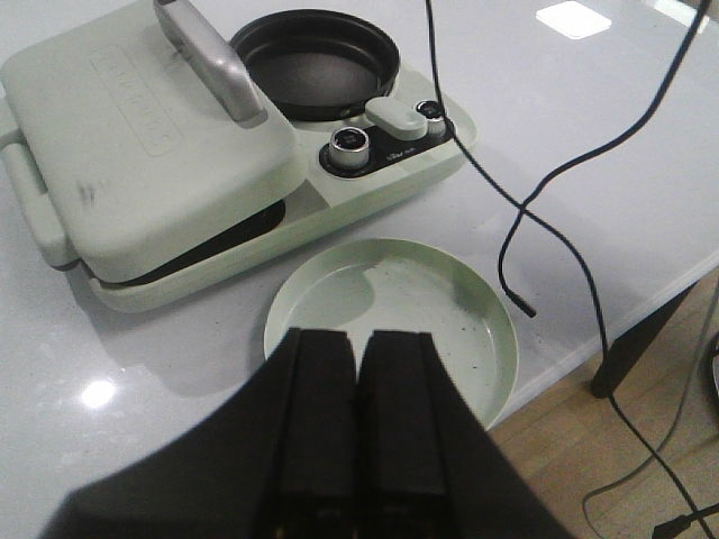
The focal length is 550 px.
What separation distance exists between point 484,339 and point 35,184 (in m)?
0.35

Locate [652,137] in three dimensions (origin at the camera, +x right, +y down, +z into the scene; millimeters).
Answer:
(314, -115, 598)

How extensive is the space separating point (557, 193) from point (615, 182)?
0.211ft

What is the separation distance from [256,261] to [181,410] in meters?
0.12

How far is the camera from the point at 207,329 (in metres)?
0.42

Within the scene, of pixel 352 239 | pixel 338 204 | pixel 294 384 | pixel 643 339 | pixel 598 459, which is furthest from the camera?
pixel 598 459

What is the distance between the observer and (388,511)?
7.0 centimetres

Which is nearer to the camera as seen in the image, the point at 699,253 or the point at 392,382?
the point at 392,382

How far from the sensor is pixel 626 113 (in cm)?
62.2

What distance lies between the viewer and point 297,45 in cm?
57.7

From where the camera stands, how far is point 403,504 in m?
0.07

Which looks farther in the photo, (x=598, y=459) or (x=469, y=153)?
(x=598, y=459)

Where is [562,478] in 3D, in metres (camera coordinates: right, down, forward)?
(0.403, 0.468, 1.108)

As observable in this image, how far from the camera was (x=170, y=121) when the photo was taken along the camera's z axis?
39.4 cm

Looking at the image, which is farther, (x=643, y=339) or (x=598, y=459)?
(x=598, y=459)

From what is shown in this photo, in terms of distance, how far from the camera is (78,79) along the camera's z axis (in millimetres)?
430

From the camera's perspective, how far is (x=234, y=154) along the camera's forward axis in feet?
1.22

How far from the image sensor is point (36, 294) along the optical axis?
1.414ft

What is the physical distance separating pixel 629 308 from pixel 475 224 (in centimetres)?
14.4

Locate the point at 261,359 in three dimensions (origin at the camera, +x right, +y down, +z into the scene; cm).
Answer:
(-7.3, 8.5, 40.5)

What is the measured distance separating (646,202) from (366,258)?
0.934 feet

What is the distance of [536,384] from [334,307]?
0.531ft

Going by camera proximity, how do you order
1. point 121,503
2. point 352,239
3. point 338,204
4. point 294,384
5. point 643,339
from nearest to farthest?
point 121,503 → point 294,384 → point 338,204 → point 352,239 → point 643,339
